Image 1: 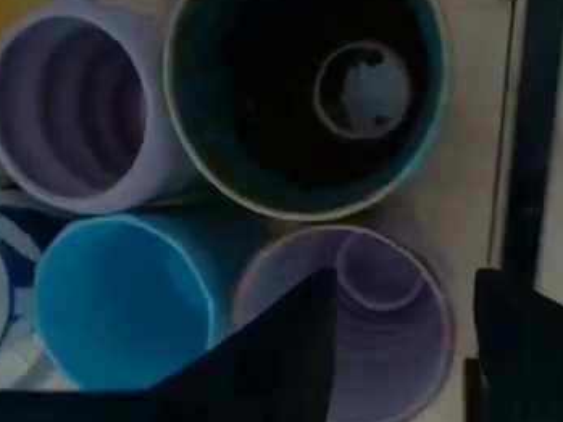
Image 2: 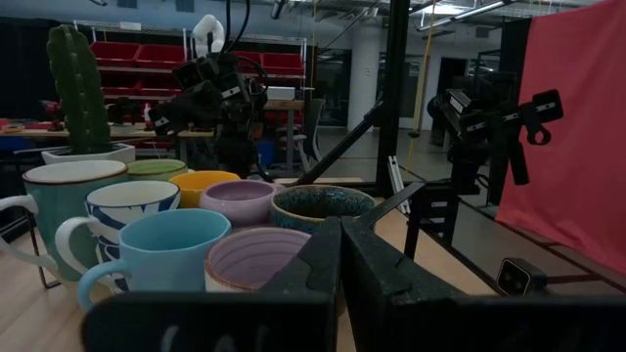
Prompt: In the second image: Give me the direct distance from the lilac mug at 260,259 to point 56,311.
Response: 11.3 inches.

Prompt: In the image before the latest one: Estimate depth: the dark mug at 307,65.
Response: 10.7 inches.

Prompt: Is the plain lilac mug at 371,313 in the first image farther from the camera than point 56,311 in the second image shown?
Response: No.

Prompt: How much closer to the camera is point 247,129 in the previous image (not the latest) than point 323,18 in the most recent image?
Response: 181.5 inches.

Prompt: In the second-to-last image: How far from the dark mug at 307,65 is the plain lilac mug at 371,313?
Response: 5.2 inches.

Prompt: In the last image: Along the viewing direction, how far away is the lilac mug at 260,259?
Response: 10.2 inches.

